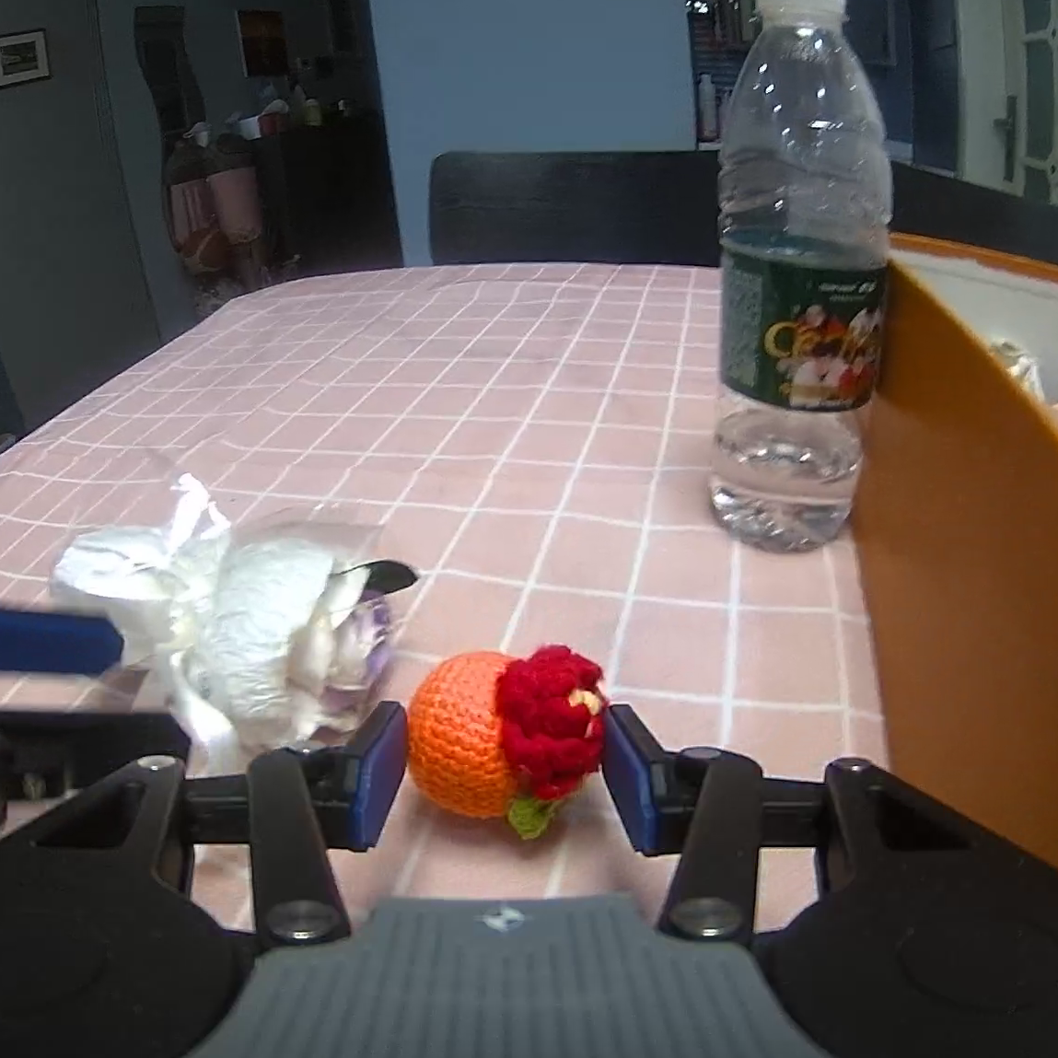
Query: If a spotlight sweeping sideways lit the bottle at [806, 173] first and then the red knitted flower at [551, 705], which way was it moving, right or left?
Result: Left
Query: Explaining to a person looking back at the camera: is the bottle at [806, 173] on their right or left relative to the knitted ball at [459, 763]?
Result: Left
